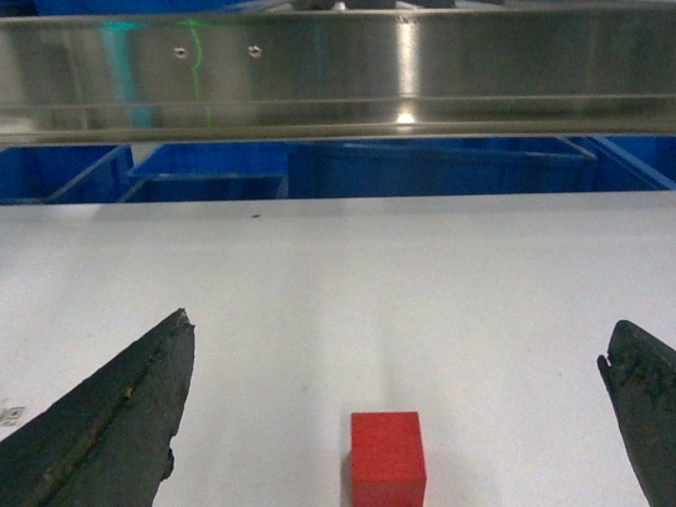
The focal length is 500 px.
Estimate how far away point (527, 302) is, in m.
0.37
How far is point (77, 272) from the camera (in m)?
0.40
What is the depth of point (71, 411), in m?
0.07
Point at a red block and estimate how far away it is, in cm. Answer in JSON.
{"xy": [387, 459], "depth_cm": 23.2}
